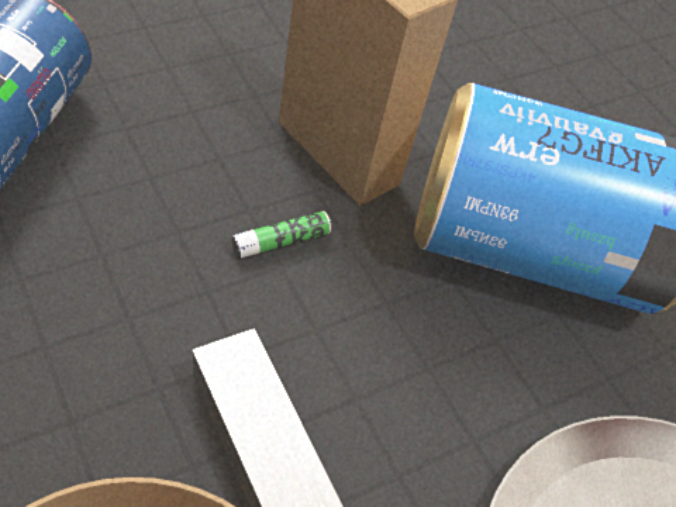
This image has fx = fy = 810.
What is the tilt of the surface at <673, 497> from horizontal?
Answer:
0°
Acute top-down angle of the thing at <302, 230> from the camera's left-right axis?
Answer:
25°
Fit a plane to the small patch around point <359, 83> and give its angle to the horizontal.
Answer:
90°
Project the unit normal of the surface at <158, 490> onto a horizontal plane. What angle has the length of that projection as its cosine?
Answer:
1°
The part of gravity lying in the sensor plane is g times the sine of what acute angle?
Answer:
38°
